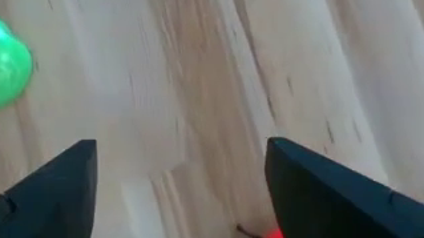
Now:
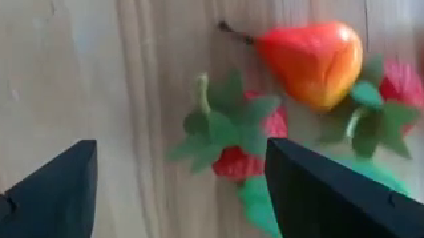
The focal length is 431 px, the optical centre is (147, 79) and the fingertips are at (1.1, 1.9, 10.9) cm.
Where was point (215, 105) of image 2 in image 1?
out of view
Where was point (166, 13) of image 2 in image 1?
[197, 222]
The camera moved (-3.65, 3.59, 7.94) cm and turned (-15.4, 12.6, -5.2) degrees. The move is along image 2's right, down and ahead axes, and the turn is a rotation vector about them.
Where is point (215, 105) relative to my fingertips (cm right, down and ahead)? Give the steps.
In image 1: out of view, so can't triangulate
Depth by eye ≈ 14.8 cm
Right of the camera = (x − centre x) × depth / focal length = (215 − 147) × 14.8 / 431 = 2.3 cm
Down from the camera = (y − centre y) × depth / focal length = (105 − 79) × 14.8 / 431 = 0.9 cm
From the fingertips = (right, down, depth) − fingertips = (2.3, 0.9, 14.8) − (1.1, 1.9, 10.9) = (1.2, -1.0, 3.9) cm
Between the fingers? no
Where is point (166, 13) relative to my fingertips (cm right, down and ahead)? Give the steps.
In image 1: (197, 222)
Lens distortion: small
Corrected for the turn = (197, 222) rotated by (15.4, -12.6, 5.2) degrees = (94, 101)
Shift in y = 101 − 13 = 88 px
Pixels from centre = 101 − 79 = 22 px
Depth = (focal length × move down − pixels from centre × move ahead) / shift = (431 × 3.59 − 22 × 7.94) / 88 = (1547.29 − 174.68) / 88 = 1372.61 / 88 = 15.6 cm
Right of the camera = (x − centre x) × depth / focal length = (166 − 147) × 15.6 / 431 = 0.7 cm
Down from the camera = (y − centre y) × depth / focal length = (13 − 79) × 15.6 / 431 = -2.4 cm
From the fingertips = (right, down, depth) − fingertips = (0.7, -2.4, 15.6) − (1.1, 1.9, 10.9) = (-0.4, -4.3, 4.7) cm
Between the fingers? no
